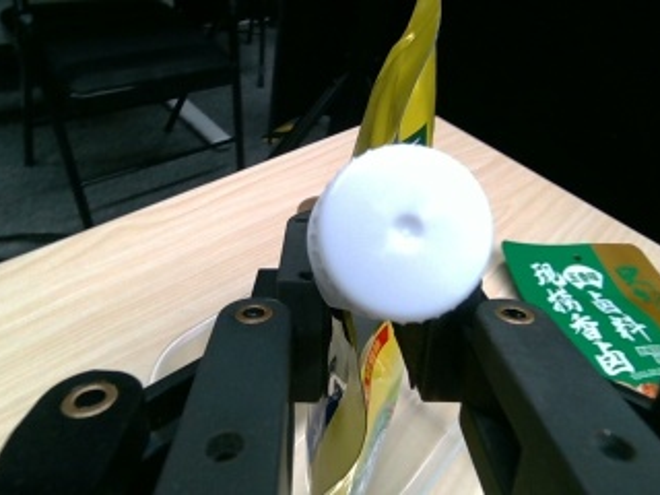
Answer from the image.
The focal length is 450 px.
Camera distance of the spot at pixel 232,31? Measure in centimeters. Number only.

105.4

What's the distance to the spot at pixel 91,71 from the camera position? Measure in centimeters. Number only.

85.9

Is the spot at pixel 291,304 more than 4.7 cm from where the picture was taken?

yep

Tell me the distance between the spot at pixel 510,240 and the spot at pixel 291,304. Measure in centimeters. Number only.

34.9

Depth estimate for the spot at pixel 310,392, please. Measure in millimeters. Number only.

86

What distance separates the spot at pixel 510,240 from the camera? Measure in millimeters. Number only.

390

